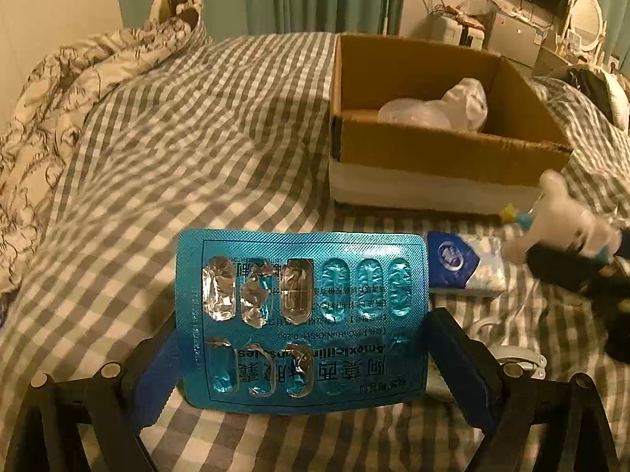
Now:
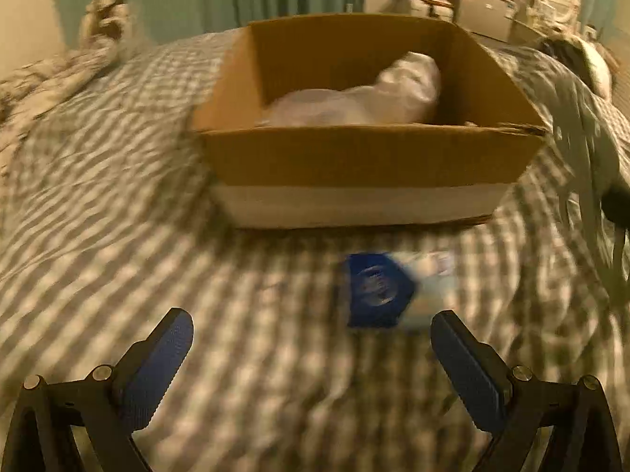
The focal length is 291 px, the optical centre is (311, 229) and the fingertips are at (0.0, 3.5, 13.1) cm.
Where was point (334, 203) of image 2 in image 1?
[417, 188]
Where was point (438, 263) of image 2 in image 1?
[492, 244]
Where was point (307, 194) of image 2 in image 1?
[400, 178]
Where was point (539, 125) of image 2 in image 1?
[567, 145]
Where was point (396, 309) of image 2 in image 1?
[464, 274]
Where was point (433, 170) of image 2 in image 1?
[494, 170]
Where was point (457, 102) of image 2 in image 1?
[501, 121]
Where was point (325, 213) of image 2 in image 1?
[408, 196]
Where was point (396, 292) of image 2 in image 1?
[464, 261]
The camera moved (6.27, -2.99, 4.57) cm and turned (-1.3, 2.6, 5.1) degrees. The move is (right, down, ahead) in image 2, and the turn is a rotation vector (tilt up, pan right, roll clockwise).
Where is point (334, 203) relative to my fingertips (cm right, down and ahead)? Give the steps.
Match in image 1: (417, 188)
Lens distortion: too large to triangulate
Estimated depth ≈ 18.2 cm
Right of the camera = (x - centre x) · depth / focal length = (334 - 311) · 18.2 / 291 = 1.4 cm
Down from the camera = (y - centre y) · depth / focal length = (203 - 229) · 18.2 / 291 = -1.6 cm
Offset = (right, down, depth) - fingertips = (1.4, -1.6, 18.2) - (0.0, 3.5, 13.1) = (1.4, -5.1, 5.1) cm
Between the fingers? no
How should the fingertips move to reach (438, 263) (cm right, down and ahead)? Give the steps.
Match in image 1: (492, 244)
Lens distortion: too large to triangulate
Estimated depth ≈ 17.8 cm
Right of the camera ≈ 8.4 cm
Down from the camera ≈ 2.2 cm
Offset = (right, down, depth) - fingertips = (8.4, 2.2, 17.8) - (0.0, 3.5, 13.1) = (8.4, -1.3, 4.7) cm
Between the fingers? no
